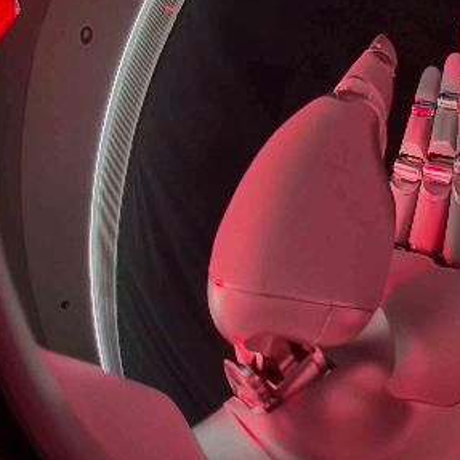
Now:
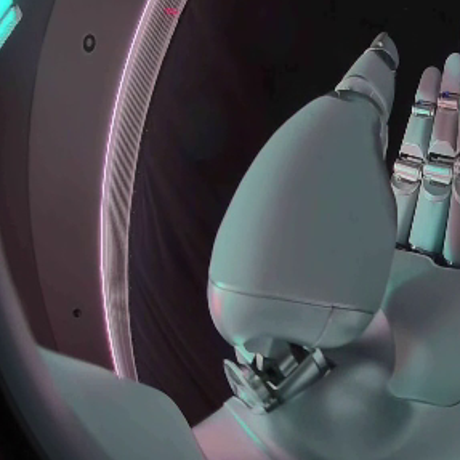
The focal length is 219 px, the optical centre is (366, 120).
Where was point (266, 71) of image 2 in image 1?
[261, 77]
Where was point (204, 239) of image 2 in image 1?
[194, 240]
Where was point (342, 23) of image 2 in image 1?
[338, 34]
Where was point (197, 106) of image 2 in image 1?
[192, 106]
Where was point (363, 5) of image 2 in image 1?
[359, 17]
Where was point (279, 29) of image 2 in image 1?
[276, 36]
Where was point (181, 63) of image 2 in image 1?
[178, 61]
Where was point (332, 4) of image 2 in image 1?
[329, 14]
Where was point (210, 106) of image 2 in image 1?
[205, 107]
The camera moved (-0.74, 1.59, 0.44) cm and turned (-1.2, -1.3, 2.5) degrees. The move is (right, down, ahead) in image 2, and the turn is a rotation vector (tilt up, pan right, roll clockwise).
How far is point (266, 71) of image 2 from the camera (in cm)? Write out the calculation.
Same point in image 1: (261, 77)
Lens distortion: too large to triangulate
Depth ≈ 68.7 cm
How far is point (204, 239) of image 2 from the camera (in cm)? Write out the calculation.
Same point in image 1: (194, 240)
Lens distortion: too large to triangulate
Depth ≈ 64.2 cm
